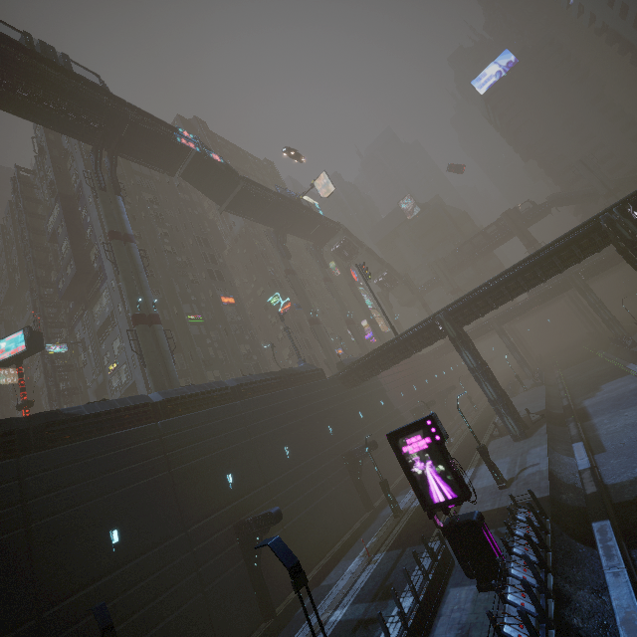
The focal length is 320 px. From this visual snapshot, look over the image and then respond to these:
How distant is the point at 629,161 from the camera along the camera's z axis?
216 feet

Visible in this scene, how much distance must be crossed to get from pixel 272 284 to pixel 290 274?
247 inches

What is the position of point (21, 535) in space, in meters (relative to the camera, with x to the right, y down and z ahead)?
(-11.70, 8.56, 12.54)

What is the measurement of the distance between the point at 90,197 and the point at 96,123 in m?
10.8

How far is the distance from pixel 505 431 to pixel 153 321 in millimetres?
33771

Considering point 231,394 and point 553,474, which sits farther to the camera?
point 231,394

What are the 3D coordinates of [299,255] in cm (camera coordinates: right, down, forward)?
(-433, -1410, 7106)

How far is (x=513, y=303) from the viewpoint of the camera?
78.8 m

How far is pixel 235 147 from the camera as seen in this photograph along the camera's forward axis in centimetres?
7794

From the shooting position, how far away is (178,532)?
16.8m

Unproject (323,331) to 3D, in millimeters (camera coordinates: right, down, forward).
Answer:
(804, 1974, 46781)

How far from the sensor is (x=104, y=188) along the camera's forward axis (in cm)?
3072

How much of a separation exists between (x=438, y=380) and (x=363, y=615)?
163ft

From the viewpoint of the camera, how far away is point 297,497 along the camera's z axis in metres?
22.8

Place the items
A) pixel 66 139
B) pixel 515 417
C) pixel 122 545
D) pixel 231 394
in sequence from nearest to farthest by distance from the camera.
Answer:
pixel 122 545, pixel 231 394, pixel 515 417, pixel 66 139

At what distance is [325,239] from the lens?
59.6 meters

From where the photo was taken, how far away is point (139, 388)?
98.2 feet

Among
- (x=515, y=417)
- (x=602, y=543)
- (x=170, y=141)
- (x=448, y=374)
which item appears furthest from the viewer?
(x=448, y=374)

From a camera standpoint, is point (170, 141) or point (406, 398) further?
point (406, 398)

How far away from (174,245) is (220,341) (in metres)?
14.3

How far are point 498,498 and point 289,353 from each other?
122 ft

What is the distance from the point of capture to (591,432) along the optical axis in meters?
23.5

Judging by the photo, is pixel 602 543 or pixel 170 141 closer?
pixel 602 543
